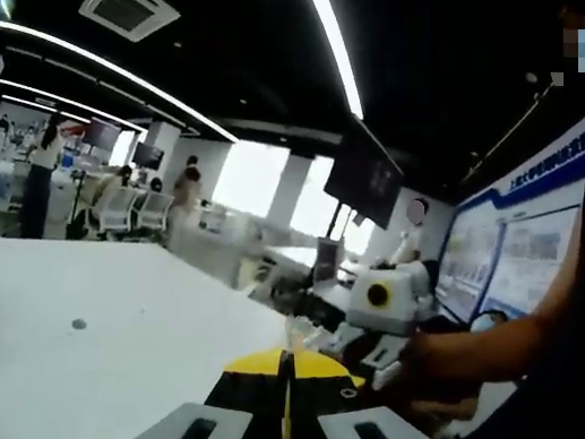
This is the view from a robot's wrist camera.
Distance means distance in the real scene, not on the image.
A straight line from the spot at pixel [142, 216] to the spot at pixel [264, 274] would be 1.83 m long.
The spot at pixel [311, 196] lies at a distance from the spot at pixel [345, 53] of about 3.46 m.
The image puts the spot at pixel [137, 151] at a depth of 2.84 m.
Going straight from the spot at pixel [118, 346] to the spot at pixel [471, 246] covers 3.42 m.
